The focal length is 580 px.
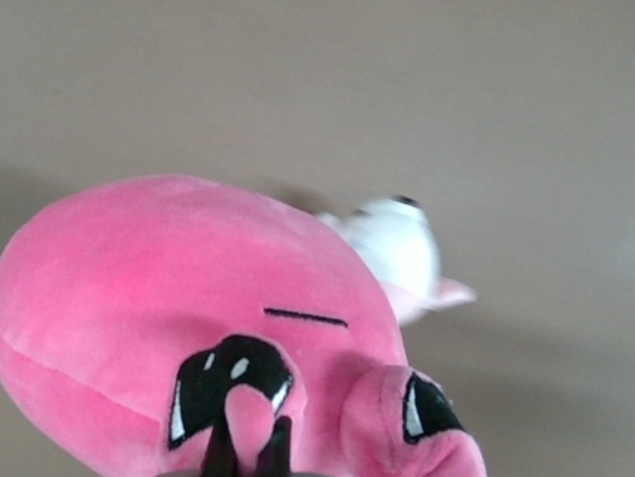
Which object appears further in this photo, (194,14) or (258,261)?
(194,14)

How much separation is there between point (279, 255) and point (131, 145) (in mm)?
373

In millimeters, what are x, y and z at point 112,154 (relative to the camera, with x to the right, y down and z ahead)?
(-190, -78, 527)

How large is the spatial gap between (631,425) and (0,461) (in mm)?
790

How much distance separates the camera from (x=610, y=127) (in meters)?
0.714

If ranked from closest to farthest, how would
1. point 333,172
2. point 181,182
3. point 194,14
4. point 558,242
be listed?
point 181,182
point 194,14
point 333,172
point 558,242

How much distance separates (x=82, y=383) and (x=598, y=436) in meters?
0.795

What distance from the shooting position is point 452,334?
68.6 cm

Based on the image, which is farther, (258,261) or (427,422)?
(258,261)

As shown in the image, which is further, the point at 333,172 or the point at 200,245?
the point at 333,172

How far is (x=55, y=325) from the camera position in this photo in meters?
0.185

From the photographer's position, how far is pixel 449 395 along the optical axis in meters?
0.699

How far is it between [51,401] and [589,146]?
688 mm

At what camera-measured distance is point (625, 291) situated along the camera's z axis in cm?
76.6

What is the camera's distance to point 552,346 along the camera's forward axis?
740 millimetres

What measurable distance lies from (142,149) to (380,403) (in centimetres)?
42.2

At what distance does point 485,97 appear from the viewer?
649 mm

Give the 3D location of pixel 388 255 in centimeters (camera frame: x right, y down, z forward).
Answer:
(5.5, 1.4, 45.9)

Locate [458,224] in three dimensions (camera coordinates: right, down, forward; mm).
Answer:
(159, -16, 664)

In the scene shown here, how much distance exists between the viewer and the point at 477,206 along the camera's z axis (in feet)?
2.195

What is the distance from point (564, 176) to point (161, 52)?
0.480 meters

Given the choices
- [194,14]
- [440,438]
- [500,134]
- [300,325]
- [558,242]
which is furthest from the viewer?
[558,242]

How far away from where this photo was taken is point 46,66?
0.497 metres
